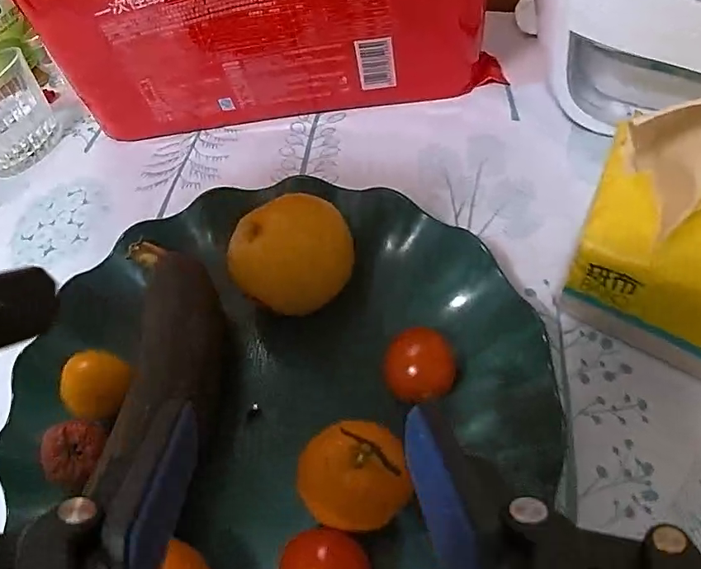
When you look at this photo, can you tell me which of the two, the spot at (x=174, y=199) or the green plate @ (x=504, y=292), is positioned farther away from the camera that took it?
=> The spot at (x=174, y=199)
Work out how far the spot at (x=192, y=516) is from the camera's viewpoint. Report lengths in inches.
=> 7.2 inches
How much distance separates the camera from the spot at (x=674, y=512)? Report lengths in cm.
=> 16.1 centimeters
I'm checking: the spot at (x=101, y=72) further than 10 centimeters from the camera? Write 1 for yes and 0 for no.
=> 1
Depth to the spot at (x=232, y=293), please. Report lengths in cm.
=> 23.9 centimeters
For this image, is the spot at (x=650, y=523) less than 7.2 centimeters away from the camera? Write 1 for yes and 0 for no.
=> 0
